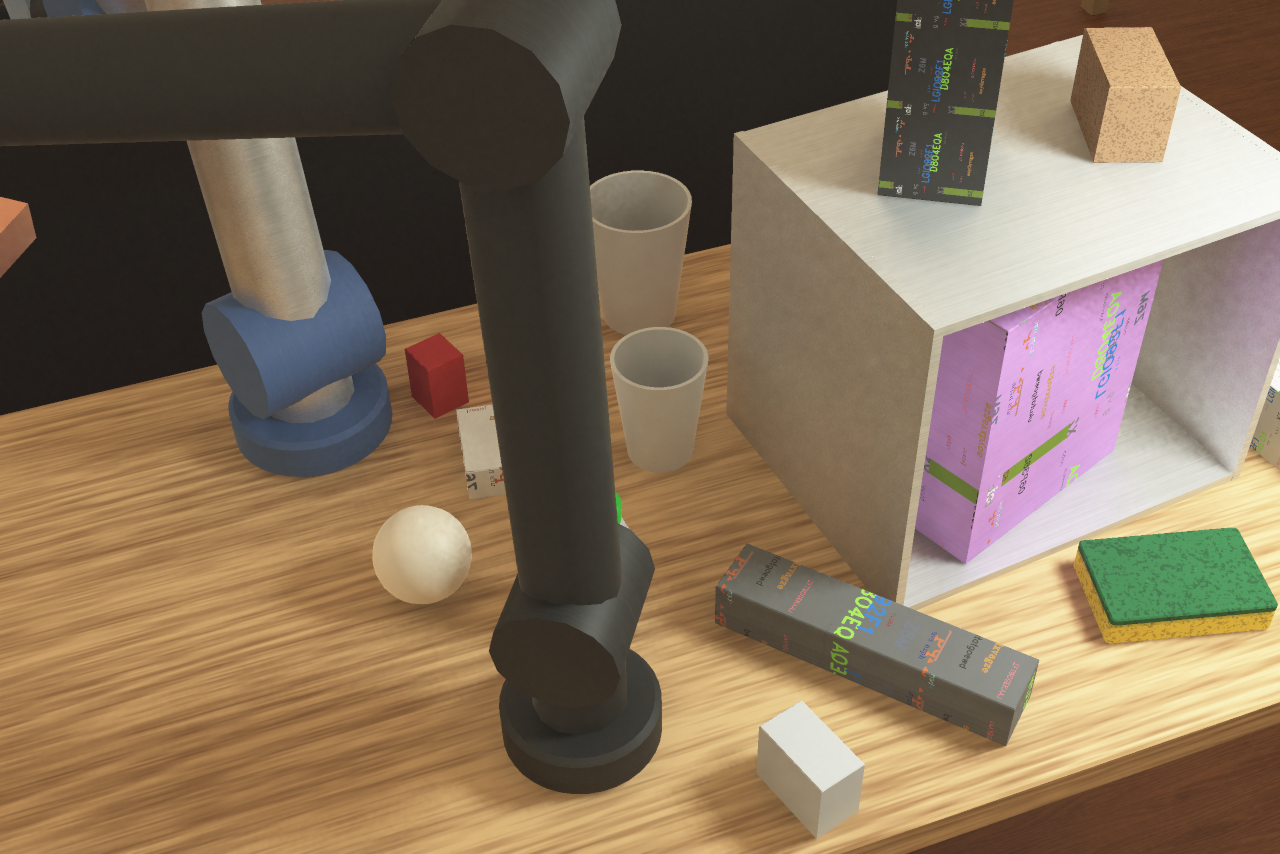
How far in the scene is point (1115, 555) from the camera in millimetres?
1044

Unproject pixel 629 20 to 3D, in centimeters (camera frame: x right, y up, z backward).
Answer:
(-1.0, 40.0, -151.8)

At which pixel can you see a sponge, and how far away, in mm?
(1174,585), 1024 mm

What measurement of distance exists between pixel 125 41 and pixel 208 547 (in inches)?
19.47

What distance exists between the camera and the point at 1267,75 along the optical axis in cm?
320.3

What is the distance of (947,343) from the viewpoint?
97.2 cm

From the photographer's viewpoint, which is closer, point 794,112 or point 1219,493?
point 1219,493

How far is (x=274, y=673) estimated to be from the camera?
1.014 m

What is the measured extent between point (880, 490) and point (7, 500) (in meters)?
0.637

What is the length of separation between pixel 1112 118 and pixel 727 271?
1.400 ft

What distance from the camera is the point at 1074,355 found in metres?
1.009

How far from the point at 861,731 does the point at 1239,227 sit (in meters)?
0.387

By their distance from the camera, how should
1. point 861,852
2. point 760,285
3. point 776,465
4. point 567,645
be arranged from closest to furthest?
1. point 567,645
2. point 861,852
3. point 760,285
4. point 776,465

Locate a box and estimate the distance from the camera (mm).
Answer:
(876, 643), 975 mm

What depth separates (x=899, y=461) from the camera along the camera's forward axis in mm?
957

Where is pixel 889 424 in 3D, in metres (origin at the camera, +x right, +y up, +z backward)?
(0.154, 0.002, -0.954)

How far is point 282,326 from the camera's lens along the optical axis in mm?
1080

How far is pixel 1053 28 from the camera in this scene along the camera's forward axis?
3366 mm

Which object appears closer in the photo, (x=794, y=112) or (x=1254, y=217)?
(x=1254, y=217)
